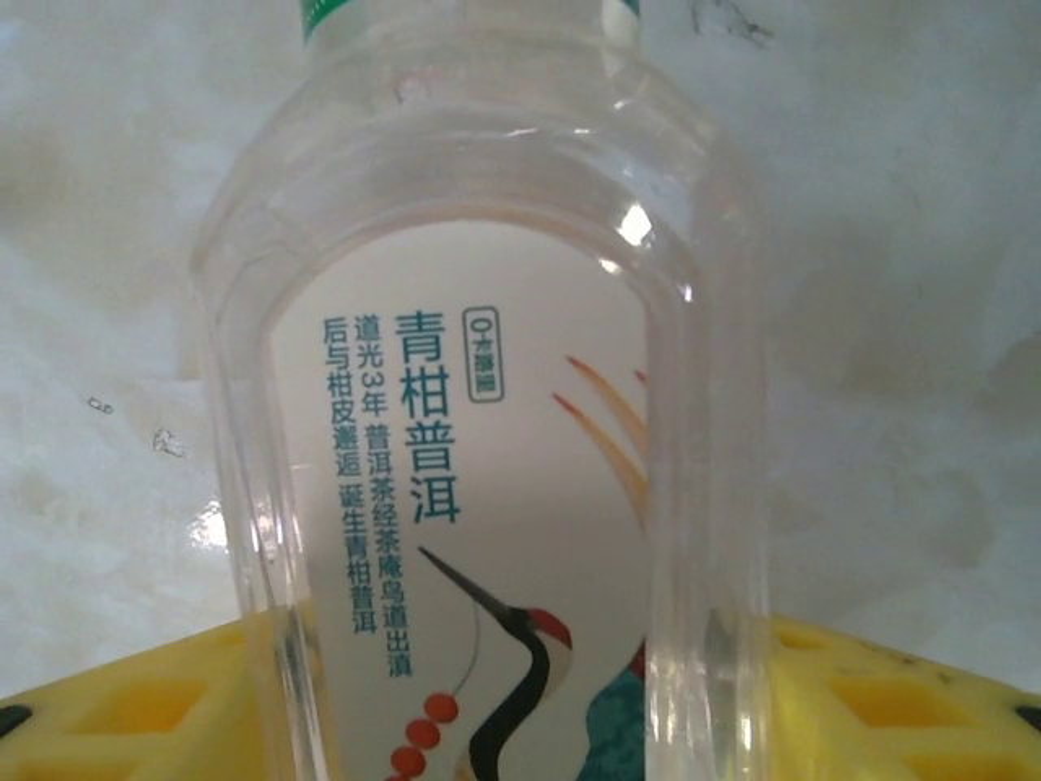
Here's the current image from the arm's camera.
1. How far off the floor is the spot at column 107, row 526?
0.0in.
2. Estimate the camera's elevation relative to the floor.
4.4in.
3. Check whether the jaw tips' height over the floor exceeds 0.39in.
Yes.
